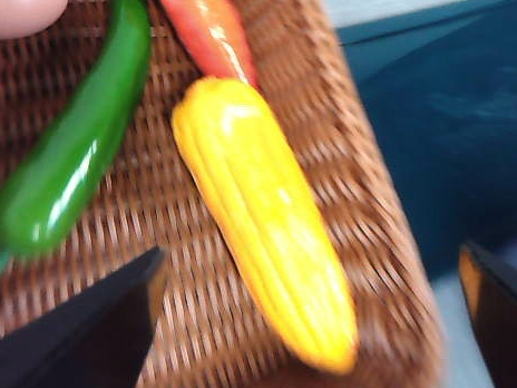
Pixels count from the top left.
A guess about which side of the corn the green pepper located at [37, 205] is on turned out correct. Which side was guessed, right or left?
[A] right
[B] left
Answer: B
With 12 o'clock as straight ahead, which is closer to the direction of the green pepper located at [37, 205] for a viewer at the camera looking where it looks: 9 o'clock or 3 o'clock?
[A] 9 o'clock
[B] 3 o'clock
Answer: A
